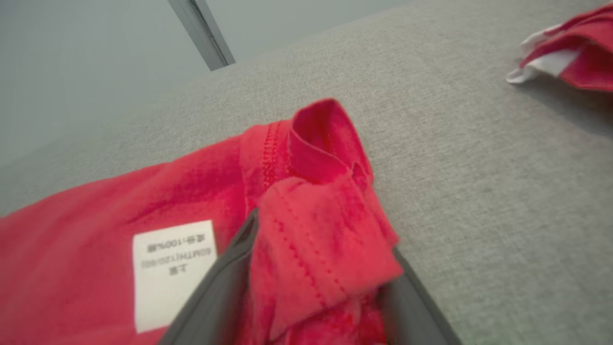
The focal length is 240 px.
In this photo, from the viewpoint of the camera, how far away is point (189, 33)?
0.482m

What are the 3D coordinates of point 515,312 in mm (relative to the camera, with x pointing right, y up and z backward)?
(61, -35, -66)

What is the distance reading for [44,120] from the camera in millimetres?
574

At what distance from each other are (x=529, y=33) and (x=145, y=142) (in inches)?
10.65

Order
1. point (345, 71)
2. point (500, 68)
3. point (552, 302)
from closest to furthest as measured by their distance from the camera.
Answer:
point (552, 302) → point (500, 68) → point (345, 71)

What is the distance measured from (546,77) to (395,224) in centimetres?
11.2

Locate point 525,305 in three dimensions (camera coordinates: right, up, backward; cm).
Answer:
(6.4, -3.3, -6.6)

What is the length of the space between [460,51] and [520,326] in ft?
0.507

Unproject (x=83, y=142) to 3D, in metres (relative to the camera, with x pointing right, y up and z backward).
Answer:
(-0.214, 0.048, -0.220)

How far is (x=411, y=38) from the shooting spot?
6.81 inches

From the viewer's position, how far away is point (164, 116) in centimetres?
20.0

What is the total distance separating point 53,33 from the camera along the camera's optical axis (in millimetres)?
440

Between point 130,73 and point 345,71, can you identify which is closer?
point 345,71

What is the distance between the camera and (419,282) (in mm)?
70

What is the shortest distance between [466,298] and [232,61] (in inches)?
23.81

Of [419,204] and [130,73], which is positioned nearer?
[419,204]

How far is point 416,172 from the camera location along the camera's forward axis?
0.100m

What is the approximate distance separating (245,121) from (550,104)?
161 millimetres

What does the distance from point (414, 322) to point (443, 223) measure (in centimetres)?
4.0

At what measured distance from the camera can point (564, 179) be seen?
82 millimetres

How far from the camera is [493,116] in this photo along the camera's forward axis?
0.350 ft

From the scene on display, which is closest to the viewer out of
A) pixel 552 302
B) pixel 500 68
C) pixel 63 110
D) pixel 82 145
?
pixel 552 302
